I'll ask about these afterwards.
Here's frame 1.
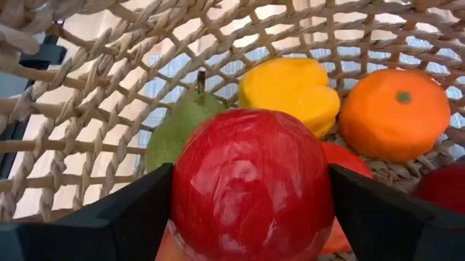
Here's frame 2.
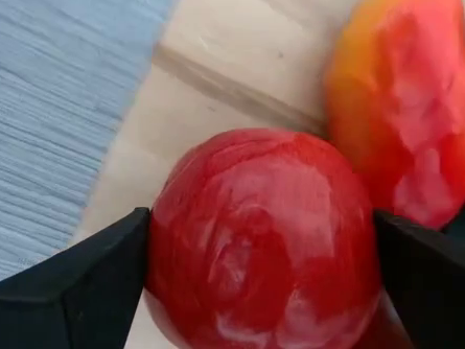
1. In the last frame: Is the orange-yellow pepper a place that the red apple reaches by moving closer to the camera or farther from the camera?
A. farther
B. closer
A
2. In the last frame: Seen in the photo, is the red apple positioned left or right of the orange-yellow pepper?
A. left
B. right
A
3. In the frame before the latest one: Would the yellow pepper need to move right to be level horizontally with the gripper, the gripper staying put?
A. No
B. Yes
A
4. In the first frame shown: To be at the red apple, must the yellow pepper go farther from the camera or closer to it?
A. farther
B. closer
B
